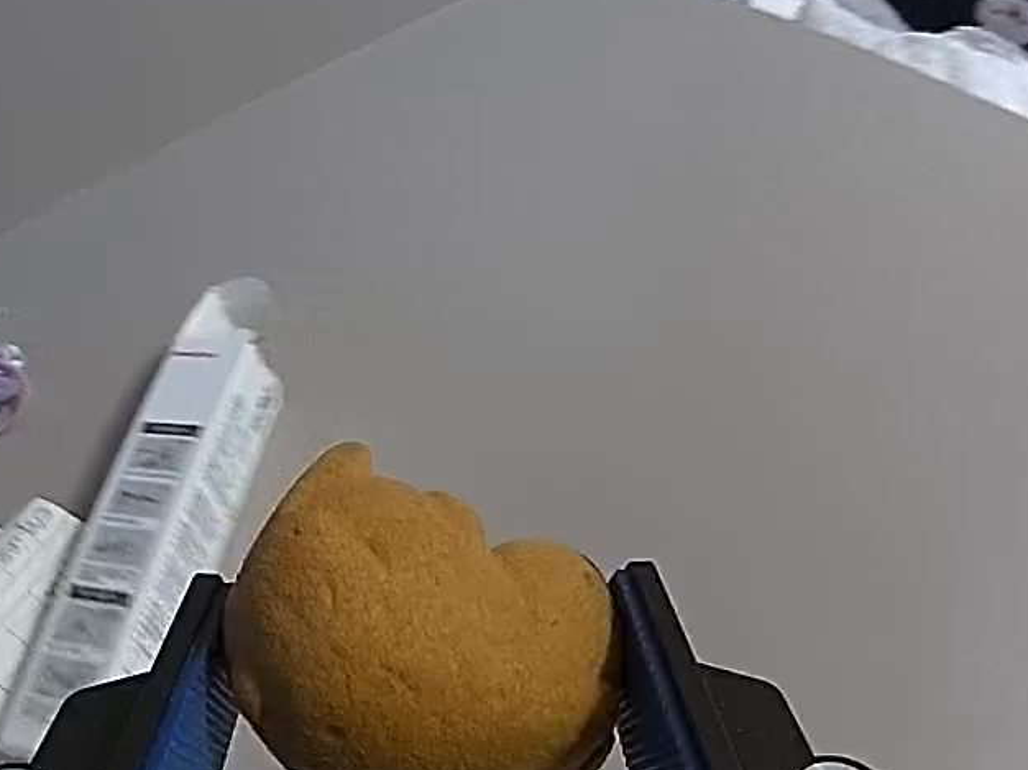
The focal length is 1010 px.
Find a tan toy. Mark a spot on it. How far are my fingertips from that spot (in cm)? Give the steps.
Where the fingertips would meet: at (431, 626), depth ≈ 12.9 cm
Tan toy: at (408, 662), depth ≈ 9.6 cm
Ahead = object depth - fingertip depth = 9.6 - 12.9 = -3.3 cm
Right of the fingertips ≈ -0.3 cm
Down from the fingertips ≈ -0.5 cm
Straight-line distance = √(ahead² + right² + down²) = √((-3.3)² + (-0.3)² + (-0.5)²) = 3.4 cm
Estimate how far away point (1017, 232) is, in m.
0.330
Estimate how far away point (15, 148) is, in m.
0.404
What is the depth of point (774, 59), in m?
0.436
